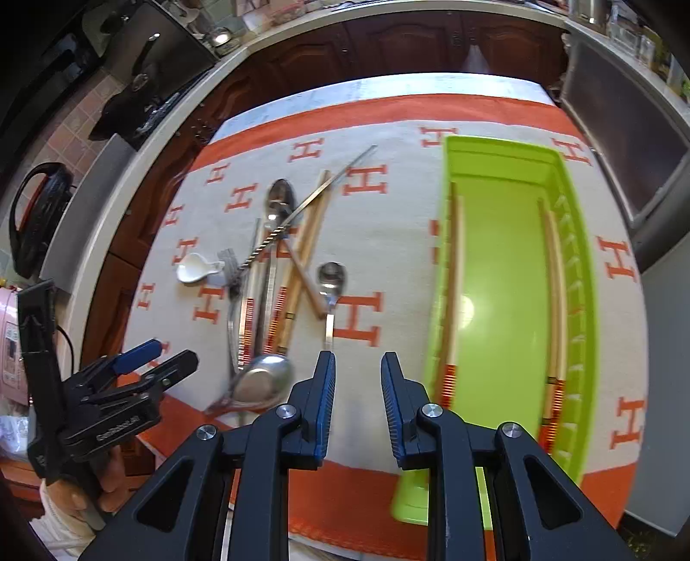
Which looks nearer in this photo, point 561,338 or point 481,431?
point 481,431

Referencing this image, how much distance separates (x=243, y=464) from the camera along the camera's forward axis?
0.175 feet

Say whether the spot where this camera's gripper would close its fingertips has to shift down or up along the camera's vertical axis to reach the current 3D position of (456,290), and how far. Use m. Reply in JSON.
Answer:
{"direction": "up", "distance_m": 0.042}

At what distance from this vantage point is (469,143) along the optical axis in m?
0.197

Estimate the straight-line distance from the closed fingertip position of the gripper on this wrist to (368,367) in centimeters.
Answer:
7.2

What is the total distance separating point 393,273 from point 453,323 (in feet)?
0.215

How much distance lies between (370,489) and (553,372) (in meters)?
0.164

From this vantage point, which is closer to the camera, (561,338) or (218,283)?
(561,338)

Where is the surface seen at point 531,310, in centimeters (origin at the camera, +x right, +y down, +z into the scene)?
(13.7, 1.1, 17.5)

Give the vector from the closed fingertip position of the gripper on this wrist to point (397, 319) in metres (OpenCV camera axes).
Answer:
(0.031, -0.018, 0.076)

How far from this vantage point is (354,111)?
0.320m

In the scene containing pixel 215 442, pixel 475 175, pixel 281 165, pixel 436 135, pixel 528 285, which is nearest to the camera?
pixel 215 442

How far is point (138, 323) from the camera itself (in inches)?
12.12

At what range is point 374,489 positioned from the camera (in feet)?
0.535

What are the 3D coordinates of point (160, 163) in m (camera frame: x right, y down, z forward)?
(-0.454, -0.308, 0.429)

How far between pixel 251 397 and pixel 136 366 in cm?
12.9

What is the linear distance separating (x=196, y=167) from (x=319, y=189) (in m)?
0.341

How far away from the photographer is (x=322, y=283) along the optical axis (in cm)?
22.6

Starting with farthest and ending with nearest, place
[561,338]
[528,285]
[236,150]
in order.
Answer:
1. [236,150]
2. [528,285]
3. [561,338]

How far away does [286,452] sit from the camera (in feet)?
0.213

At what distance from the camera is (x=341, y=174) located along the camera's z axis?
0.907ft

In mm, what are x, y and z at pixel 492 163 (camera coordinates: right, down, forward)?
(131, -128, 207)

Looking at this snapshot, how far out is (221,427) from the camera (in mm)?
214

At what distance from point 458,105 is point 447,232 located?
244 millimetres

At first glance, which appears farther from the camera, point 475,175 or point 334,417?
point 475,175

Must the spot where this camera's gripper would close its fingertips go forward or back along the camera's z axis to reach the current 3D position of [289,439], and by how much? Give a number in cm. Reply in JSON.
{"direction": "back", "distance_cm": 6.0}

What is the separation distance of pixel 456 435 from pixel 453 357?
120 millimetres
